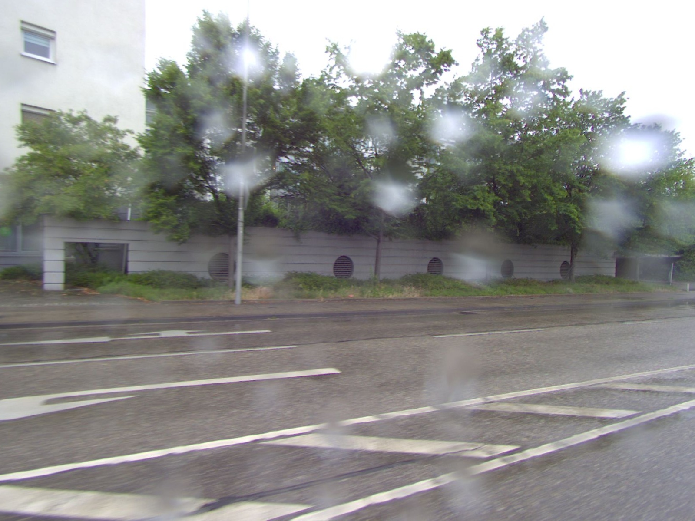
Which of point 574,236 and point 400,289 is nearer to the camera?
point 400,289

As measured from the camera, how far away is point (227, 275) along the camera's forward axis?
1325cm

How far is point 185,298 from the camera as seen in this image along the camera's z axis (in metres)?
11.4

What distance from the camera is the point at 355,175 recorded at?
1548 cm

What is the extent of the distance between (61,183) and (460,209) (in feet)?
44.5

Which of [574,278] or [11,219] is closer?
[11,219]

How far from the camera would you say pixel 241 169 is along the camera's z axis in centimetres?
1155

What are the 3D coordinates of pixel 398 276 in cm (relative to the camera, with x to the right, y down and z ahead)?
(205, 62, 1743)

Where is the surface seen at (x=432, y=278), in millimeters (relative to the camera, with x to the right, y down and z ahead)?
(3289, 692, 16848)

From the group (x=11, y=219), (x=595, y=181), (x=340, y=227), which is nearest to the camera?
(x=11, y=219)

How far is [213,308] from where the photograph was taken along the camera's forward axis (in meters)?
10.4

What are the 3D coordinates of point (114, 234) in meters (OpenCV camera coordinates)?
(-7.32, -0.78, 13.06)

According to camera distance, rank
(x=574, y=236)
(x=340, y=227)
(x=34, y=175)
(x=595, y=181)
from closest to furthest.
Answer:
1. (x=34, y=175)
2. (x=340, y=227)
3. (x=595, y=181)
4. (x=574, y=236)

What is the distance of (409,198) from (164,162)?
11077mm

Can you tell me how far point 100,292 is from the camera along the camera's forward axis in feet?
38.9

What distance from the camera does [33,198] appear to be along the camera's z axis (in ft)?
46.2

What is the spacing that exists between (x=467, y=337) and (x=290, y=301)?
5.50 metres

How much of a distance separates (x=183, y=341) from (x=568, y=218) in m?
16.3

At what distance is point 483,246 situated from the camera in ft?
71.6

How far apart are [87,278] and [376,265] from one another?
32.0 ft

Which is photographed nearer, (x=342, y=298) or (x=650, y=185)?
(x=342, y=298)

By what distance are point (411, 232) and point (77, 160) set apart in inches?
509

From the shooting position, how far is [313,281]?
47.7ft
